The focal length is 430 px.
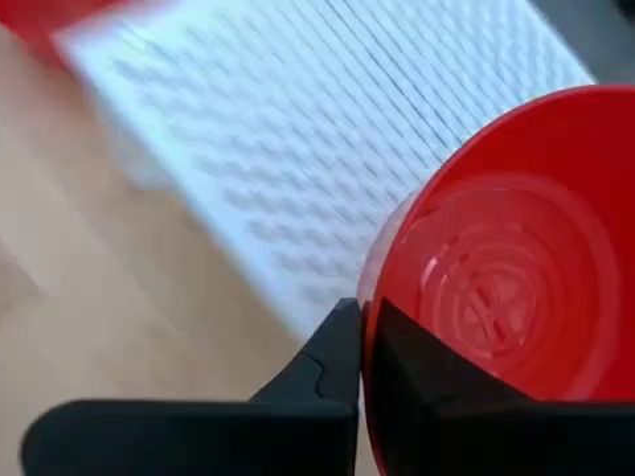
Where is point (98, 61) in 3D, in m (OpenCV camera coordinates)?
(-0.083, -0.067, 0.162)

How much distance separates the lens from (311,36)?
0.624 feet

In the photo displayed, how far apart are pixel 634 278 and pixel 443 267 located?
6.9cm

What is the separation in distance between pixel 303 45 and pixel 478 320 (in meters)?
0.135

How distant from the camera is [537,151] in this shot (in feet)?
0.427

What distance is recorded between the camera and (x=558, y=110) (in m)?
0.114

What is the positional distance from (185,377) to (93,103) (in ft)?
0.643

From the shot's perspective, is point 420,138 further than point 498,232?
Yes

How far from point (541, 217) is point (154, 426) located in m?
0.142

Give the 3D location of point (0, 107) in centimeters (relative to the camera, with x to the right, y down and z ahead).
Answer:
(-20.7, -8.5, 27.6)

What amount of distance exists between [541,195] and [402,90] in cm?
8.5

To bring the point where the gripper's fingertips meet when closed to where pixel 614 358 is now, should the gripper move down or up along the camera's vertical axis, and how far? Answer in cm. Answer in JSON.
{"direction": "down", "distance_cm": 2.3}

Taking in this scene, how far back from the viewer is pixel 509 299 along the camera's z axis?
0.469ft

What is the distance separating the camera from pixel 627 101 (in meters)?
0.113

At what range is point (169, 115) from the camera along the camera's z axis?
16.5 cm

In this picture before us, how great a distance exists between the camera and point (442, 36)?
211mm

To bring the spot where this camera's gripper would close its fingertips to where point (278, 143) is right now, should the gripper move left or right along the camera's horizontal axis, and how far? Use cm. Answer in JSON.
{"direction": "left", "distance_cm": 2.6}

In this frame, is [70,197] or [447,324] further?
[70,197]

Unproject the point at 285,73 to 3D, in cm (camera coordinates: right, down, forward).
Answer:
(-1.4, -7.0, 18.3)

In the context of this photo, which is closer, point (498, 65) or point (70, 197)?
point (498, 65)

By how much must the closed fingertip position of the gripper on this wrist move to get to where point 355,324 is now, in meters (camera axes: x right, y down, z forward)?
(-0.003, -0.002, -0.022)

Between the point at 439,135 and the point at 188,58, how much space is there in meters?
0.114

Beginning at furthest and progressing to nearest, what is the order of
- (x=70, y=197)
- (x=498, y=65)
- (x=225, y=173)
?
(x=70, y=197) > (x=498, y=65) > (x=225, y=173)

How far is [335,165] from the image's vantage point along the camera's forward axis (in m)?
0.179

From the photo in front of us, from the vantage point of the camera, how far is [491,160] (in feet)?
0.431

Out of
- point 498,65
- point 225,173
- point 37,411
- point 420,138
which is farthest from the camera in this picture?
point 37,411

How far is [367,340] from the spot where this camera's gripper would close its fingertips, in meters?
0.022
